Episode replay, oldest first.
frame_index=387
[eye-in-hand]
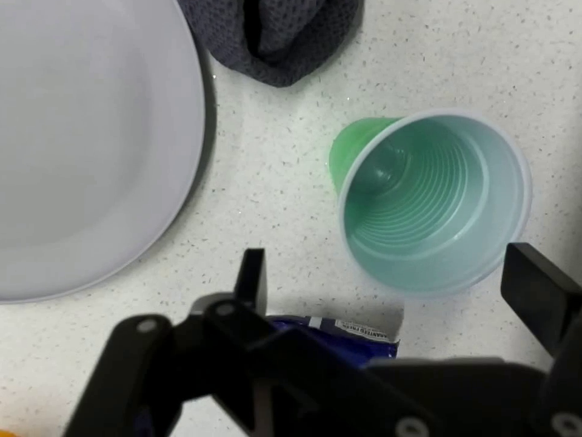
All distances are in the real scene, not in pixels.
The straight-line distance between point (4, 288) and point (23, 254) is 26 mm.
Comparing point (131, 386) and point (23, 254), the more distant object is point (23, 254).
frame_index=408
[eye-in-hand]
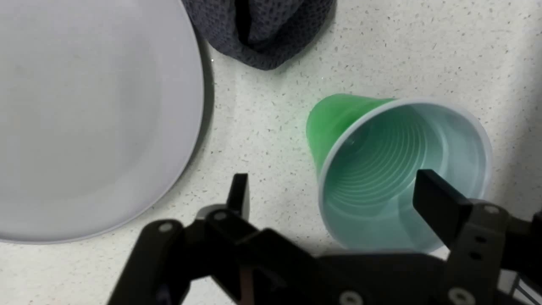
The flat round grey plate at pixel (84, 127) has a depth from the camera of 241 mm.
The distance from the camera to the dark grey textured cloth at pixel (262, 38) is 200 mm.
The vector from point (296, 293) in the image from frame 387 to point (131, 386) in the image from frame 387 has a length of 259 mm.
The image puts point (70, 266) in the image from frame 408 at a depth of 284 mm.
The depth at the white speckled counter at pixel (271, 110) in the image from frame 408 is 258 mm.
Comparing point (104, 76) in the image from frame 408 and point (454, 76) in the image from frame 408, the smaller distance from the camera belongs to point (104, 76) in the image from frame 408.
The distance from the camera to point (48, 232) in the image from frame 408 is 259 mm.
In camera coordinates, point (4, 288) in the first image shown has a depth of 303 mm.
